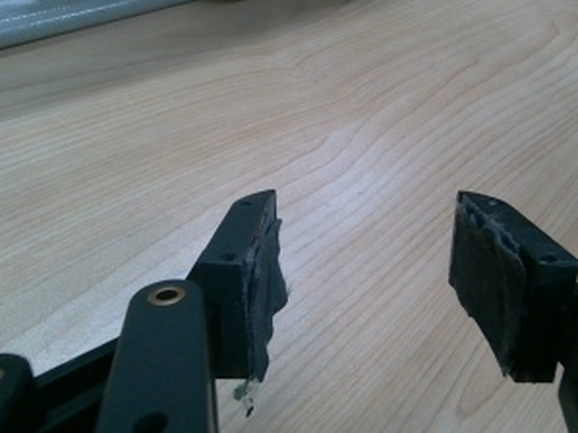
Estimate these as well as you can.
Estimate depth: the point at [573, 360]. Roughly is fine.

7 centimeters

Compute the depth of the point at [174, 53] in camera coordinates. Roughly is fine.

22 centimeters

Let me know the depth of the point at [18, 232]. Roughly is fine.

16 centimeters

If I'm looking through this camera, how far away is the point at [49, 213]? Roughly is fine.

16 centimeters

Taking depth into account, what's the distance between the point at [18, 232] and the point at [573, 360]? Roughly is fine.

17 centimeters

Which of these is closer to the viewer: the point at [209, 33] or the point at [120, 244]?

the point at [120, 244]

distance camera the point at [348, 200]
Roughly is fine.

20 centimeters

